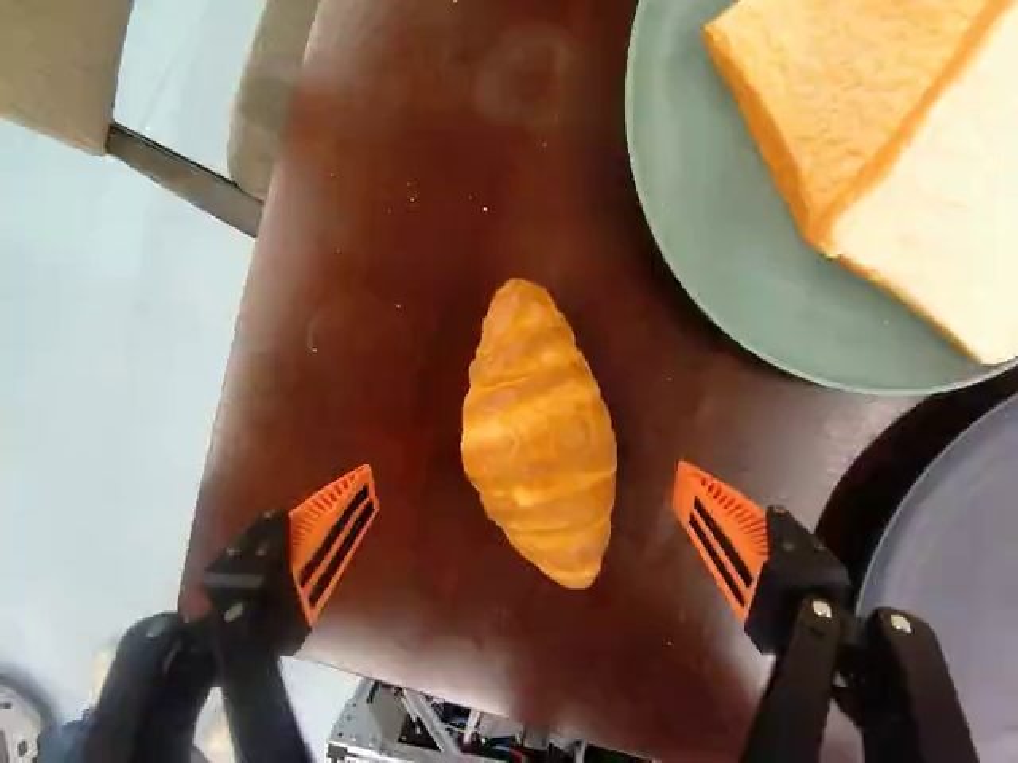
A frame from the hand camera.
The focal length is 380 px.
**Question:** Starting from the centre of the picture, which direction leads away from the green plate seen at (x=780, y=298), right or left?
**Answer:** left

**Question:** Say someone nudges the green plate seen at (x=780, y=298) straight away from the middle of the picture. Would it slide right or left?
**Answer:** right

